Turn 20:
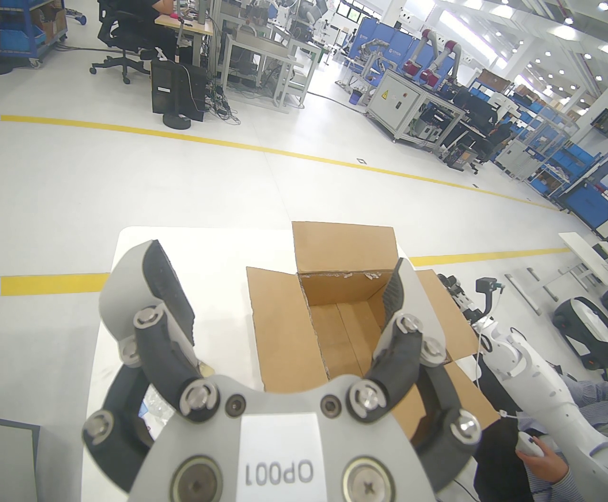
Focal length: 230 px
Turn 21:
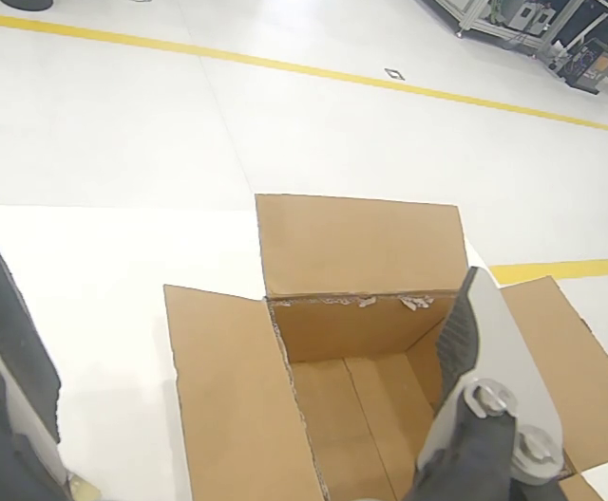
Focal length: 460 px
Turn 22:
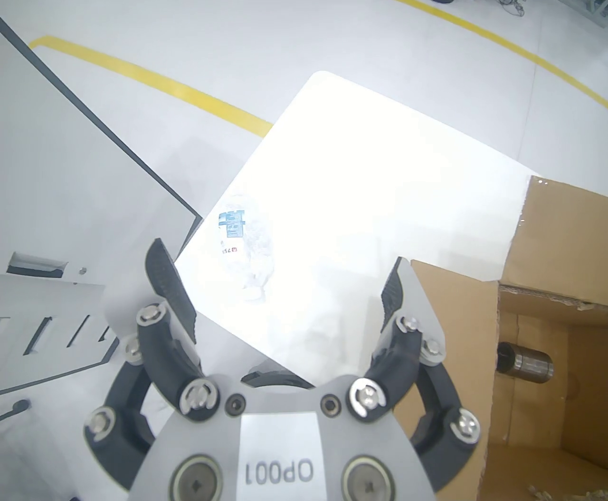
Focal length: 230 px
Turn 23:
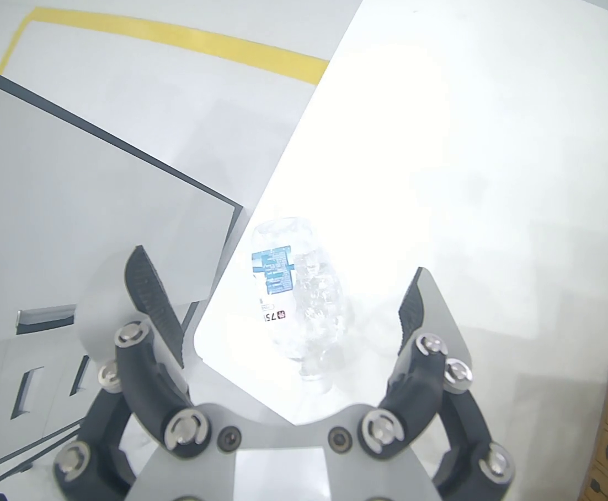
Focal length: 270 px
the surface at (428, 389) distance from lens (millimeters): 76
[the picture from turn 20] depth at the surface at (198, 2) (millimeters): 2266
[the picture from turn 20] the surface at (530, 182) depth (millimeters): 5970
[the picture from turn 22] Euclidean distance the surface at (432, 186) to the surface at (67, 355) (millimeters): 1163
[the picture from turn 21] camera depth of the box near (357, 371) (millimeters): 648
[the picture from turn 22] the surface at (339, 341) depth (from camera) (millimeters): 383
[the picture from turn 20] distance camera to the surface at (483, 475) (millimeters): 602
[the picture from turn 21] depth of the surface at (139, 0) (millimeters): 2389
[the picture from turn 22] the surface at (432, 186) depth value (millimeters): 445
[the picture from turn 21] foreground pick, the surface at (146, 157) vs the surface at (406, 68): surface at (146, 157)
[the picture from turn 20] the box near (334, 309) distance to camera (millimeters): 624
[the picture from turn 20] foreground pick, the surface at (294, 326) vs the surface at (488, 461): surface at (294, 326)
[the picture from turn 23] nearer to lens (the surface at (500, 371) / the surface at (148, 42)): surface at (500, 371)
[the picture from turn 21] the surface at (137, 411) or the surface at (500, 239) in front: surface at (137, 411)
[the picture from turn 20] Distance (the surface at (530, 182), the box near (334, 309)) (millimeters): 8840
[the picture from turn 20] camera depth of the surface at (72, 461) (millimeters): 659
